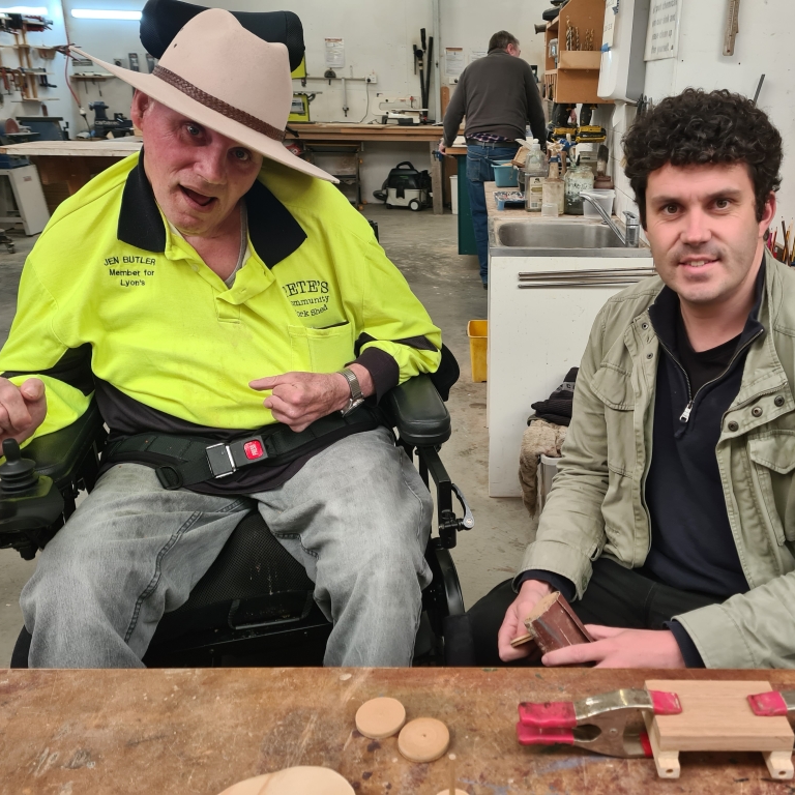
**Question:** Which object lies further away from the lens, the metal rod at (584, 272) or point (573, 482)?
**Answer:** The metal rod at (584, 272)

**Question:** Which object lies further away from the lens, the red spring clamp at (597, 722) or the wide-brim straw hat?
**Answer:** The wide-brim straw hat

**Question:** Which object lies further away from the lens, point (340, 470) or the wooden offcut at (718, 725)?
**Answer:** Point (340, 470)

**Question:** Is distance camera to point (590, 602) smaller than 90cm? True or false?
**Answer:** False

